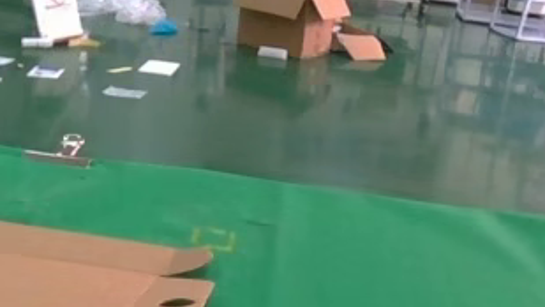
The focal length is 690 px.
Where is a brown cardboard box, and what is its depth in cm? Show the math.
Pixel: (288, 20)
Opposite edges: (241, 15), (333, 27)
Apparent size = sqrt((333 - 241)**2 + (27 - 15)**2) = 93 px
Actual size ~ 57.0 cm
Distance = focal length * actual size / apparent size = 690 * 57.0 / 93 = 422.9 cm
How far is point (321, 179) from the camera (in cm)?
270.6
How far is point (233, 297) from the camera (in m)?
0.545
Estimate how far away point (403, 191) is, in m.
2.689
